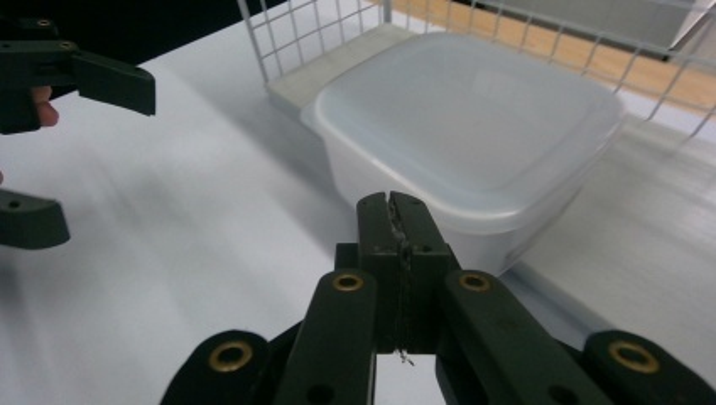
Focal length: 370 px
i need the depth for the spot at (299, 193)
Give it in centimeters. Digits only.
25.7
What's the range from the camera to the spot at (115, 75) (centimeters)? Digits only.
18.9
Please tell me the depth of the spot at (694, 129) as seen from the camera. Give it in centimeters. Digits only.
25.5
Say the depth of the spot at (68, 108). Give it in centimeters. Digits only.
35.6
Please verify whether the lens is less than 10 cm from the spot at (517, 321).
yes
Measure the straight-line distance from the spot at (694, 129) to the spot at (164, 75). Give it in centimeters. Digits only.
46.6
